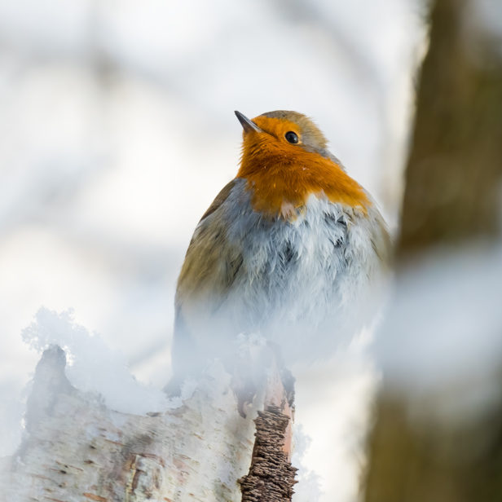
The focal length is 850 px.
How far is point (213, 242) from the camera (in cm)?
30.4
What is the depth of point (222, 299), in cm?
29.6
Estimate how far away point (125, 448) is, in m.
0.18
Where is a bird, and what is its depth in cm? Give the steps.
Pixel: (280, 253)
Opposite edges: (178, 393), (330, 152)
Size in the image = √((330 − 178)² + (393 − 152)²) = 285 px
Real size ≈ 9.7 cm
Distance from the camera = focal length × real size ÷ size in the image = 850 × 9.7 ÷ 285 = 28.9 cm
